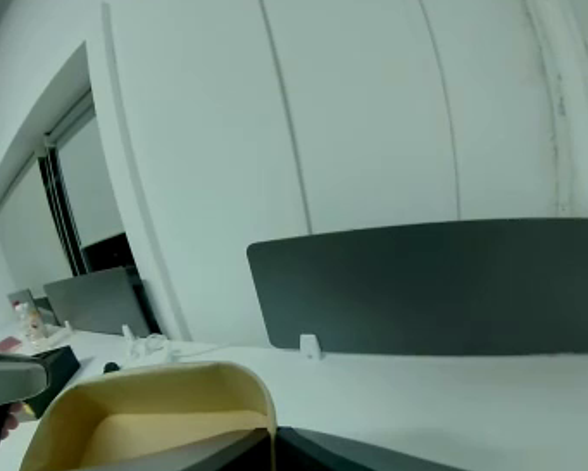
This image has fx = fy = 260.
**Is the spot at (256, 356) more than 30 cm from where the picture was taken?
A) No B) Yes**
B)

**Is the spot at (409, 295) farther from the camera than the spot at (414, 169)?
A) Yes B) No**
B)

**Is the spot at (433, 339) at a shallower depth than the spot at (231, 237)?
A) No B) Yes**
B)

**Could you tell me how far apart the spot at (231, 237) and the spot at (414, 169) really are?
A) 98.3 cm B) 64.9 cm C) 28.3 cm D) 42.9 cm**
D)

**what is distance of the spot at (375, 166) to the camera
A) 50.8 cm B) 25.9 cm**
A)

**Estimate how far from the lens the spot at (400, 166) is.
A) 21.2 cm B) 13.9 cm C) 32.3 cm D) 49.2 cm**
D)

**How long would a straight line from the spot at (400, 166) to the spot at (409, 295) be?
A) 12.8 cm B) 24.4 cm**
B)

